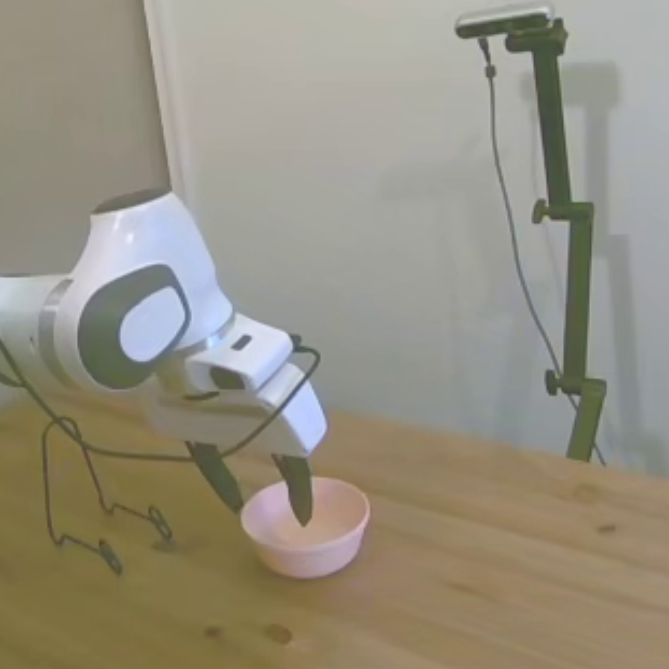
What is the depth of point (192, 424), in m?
0.800
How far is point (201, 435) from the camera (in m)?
0.800
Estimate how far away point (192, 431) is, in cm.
80.5
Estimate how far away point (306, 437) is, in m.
0.714
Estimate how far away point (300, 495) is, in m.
0.779
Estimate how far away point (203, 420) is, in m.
0.786
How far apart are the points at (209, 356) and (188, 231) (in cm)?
10.7
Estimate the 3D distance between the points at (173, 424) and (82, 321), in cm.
23.2
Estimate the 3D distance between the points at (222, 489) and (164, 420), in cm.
9.3
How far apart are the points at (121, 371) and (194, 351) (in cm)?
9.6
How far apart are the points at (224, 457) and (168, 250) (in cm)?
25.9
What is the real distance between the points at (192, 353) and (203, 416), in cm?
9.2
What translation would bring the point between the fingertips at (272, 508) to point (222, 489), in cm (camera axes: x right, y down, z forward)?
-4.9, -1.6, 1.2
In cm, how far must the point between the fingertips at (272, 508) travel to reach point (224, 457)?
6.8
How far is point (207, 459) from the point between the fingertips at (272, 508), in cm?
8.0
